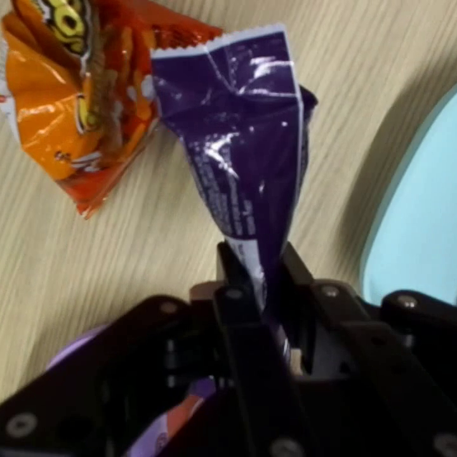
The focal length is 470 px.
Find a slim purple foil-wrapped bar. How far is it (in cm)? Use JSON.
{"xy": [236, 106], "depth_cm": 12.8}
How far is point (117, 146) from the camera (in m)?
0.218
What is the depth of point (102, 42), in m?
0.189
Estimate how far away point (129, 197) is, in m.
0.273
